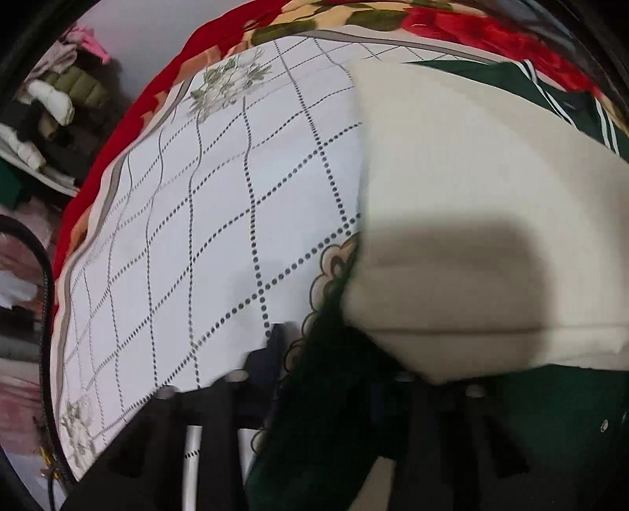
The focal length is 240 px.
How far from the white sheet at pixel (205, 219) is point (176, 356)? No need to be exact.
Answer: 10 cm
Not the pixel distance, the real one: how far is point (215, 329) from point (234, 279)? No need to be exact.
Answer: 3 cm
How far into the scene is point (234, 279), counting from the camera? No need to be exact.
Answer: 15 cm
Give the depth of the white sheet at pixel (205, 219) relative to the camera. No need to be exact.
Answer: 16 cm
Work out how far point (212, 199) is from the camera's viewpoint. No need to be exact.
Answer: 17 cm
